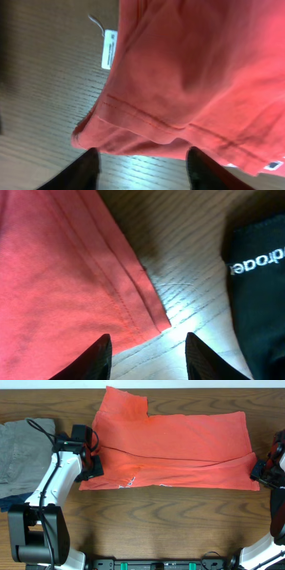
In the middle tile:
Tell me the sideways distance I'd have to cover to line up with the black garment @ [275, 295].
3.5 inches to the right.
Given the gripper's current pointing direction, how far ahead of the fingertips is the black garment @ [275, 295]?
Approx. 1.2 inches.
